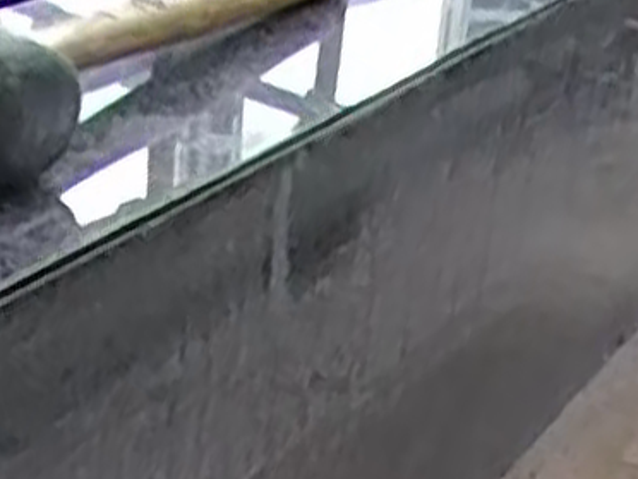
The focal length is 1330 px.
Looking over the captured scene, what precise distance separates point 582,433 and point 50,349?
732 mm

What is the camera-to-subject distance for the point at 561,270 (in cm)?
128.4

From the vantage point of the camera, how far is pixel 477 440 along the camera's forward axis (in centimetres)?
103.1

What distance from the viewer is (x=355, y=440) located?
0.788 metres

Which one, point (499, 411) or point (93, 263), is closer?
point (93, 263)

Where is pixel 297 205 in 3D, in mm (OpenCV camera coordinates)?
(-10, -16, 624)

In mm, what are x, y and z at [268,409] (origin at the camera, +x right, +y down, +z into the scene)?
(-26, 87, 682)

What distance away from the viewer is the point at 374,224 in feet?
2.287

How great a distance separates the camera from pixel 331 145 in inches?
24.54

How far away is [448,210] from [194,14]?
0.731ft

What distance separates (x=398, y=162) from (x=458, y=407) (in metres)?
0.345

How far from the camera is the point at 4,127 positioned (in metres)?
0.501

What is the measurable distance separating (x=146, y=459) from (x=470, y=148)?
0.283 meters

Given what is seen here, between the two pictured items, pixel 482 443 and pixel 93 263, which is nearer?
pixel 93 263

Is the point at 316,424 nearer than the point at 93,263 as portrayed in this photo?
No

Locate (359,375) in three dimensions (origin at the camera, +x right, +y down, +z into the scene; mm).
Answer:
(23, 77, 756)

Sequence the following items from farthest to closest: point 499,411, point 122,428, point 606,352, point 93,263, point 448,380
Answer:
point 606,352 > point 499,411 > point 448,380 > point 122,428 > point 93,263

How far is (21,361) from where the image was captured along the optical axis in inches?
19.19

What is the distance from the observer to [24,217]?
0.513m

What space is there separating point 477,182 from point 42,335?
36.3cm

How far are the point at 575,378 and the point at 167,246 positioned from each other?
697 millimetres

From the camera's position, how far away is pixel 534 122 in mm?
889

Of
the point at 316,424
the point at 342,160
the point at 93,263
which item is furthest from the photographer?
the point at 316,424
